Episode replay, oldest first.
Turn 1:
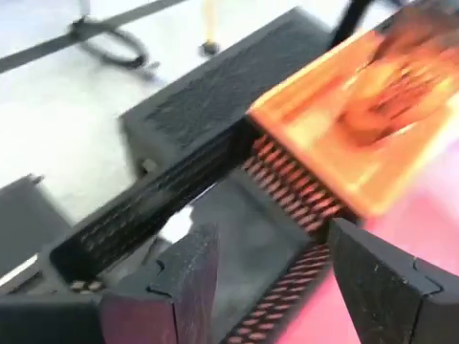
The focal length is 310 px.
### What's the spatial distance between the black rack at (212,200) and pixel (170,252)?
around 155mm

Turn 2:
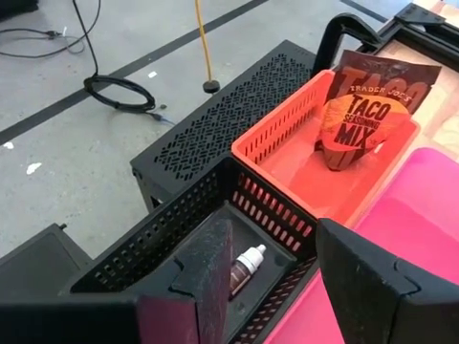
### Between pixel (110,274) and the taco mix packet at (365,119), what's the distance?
around 241mm

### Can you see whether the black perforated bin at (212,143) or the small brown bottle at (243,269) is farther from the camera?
the black perforated bin

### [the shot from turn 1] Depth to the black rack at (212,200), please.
around 235mm

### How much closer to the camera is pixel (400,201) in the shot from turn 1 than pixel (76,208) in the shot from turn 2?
914mm

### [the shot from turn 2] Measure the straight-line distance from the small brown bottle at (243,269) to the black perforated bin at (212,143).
around 459mm

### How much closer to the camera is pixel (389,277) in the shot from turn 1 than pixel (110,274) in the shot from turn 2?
149mm

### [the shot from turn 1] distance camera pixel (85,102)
around 1248mm

